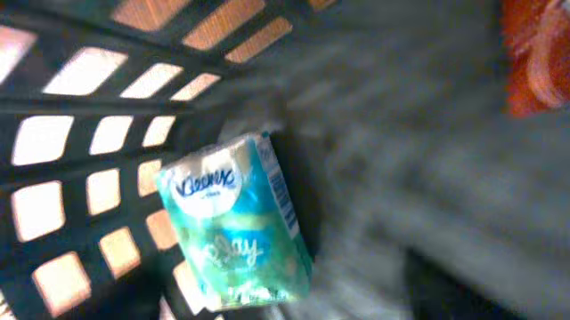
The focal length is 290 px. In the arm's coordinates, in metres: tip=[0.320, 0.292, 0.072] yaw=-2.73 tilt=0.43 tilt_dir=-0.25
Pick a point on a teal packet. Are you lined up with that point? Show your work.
Teal packet: at (223, 188)
Going straight down, the gripper lands at: (318, 211)
Gap right in the image ≈ -0.034 m
Gap up in the image ≈ 0.017 m
Image right, in the arm's axes = (cos(yaw), sin(yaw)) = (cos(-2.73), sin(-2.73)) = (-0.916, -0.400)
Image up, in the arm's axes = (-sin(yaw), cos(yaw)) = (0.400, -0.916)
Move = gap right × image right + gap up × image up = -0.034 × (-0.916, -0.400) + 0.017 × (0.400, -0.916) = (0.038, -0.002) m
New position = tip + move = (0.320, 0.292) + (0.038, -0.002) = (0.358, 0.290) m
Distance to move = √(0.038² + (-0.002)²) = 0.038 m
Lined up (within 0.02 m)? 0.038 ≥ 0.02, so no
